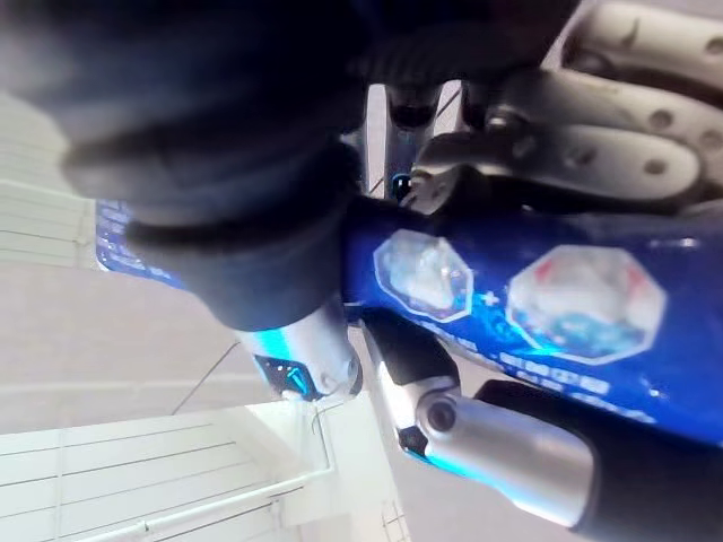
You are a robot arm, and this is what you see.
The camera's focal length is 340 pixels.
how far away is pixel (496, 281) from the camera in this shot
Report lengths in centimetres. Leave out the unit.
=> 6.3
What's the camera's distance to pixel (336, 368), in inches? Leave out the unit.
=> 4.8
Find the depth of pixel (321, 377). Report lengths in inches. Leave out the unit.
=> 4.7
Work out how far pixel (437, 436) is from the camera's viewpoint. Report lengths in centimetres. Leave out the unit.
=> 7.5
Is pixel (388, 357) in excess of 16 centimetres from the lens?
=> nope
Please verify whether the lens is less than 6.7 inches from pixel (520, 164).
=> yep
